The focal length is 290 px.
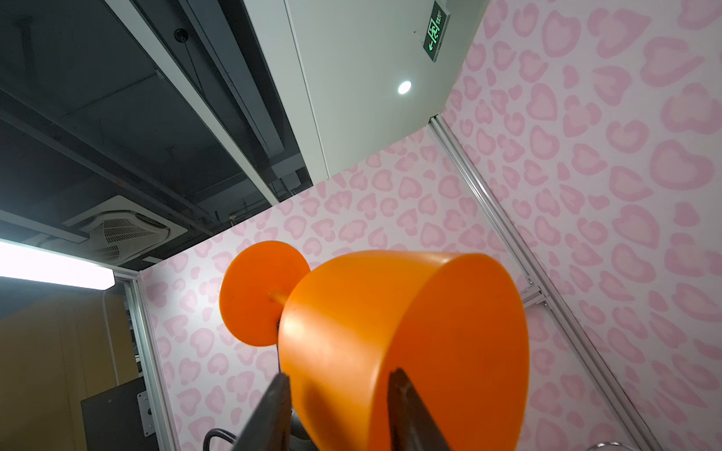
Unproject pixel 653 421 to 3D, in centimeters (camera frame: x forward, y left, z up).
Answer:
(69.0, -62.4, -39.4)

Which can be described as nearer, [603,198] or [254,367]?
[603,198]

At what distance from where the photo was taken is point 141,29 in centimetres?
125.8

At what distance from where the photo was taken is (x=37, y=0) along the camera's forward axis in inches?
61.27

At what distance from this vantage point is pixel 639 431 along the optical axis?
0.716m

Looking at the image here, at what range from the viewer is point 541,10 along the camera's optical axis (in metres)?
0.537

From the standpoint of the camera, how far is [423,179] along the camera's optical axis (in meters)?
0.917

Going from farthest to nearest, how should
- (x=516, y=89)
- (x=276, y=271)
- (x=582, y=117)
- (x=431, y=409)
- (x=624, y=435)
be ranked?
(x=624, y=435)
(x=516, y=89)
(x=582, y=117)
(x=276, y=271)
(x=431, y=409)

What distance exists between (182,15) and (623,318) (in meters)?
2.747

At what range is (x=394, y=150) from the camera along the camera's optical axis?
94.6cm

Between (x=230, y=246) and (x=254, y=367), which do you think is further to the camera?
(x=230, y=246)

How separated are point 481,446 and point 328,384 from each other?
6.2cm

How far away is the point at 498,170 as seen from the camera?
31.78 inches

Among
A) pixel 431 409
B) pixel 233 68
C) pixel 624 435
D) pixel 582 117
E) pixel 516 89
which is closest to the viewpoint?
pixel 431 409

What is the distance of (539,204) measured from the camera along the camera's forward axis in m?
0.728

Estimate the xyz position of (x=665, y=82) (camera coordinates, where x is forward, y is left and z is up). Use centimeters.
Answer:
(43.1, -40.9, 18.2)

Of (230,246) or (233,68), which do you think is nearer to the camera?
(230,246)

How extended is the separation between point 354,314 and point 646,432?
0.979 meters

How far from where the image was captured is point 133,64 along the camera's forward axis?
6.837 ft

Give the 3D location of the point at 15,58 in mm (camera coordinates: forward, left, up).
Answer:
(1698, 2252, 1020)

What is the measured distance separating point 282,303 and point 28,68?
280.6cm

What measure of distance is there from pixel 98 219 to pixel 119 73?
1.075 metres

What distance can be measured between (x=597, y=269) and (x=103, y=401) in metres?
1.272
